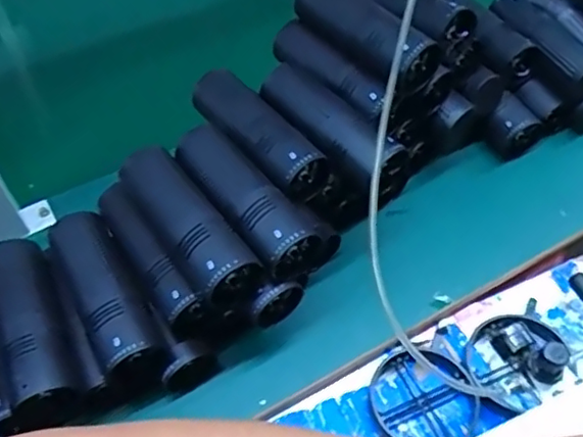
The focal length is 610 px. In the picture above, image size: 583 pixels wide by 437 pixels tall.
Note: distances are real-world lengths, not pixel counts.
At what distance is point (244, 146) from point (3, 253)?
0.244 meters

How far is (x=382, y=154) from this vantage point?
53.7cm

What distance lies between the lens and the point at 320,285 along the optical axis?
64.4cm

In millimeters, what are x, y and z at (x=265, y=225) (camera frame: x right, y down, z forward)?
(-21, 6, 507)

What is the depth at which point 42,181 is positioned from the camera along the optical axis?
81.4cm

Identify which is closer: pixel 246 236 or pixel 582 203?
pixel 246 236

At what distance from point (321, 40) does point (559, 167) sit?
1.115 feet

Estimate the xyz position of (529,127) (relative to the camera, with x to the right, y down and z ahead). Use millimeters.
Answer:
(278, -107, 717)

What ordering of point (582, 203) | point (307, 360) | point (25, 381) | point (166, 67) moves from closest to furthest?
point (25, 381)
point (307, 360)
point (582, 203)
point (166, 67)

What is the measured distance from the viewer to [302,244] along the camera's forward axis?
1.715ft

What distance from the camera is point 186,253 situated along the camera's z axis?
49.9 cm

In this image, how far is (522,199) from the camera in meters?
0.725

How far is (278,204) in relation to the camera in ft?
1.682

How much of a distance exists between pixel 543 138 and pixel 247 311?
45.8 centimetres

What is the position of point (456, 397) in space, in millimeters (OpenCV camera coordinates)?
(160, 173, 591)

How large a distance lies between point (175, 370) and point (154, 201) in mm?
151

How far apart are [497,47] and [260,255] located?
15.80 inches

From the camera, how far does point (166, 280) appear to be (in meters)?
0.525

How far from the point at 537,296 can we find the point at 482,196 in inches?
5.30

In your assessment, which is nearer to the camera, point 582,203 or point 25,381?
point 25,381

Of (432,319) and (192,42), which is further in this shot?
(192,42)

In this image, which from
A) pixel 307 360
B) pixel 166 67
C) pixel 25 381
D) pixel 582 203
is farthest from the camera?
pixel 166 67

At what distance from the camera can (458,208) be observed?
2.343 ft
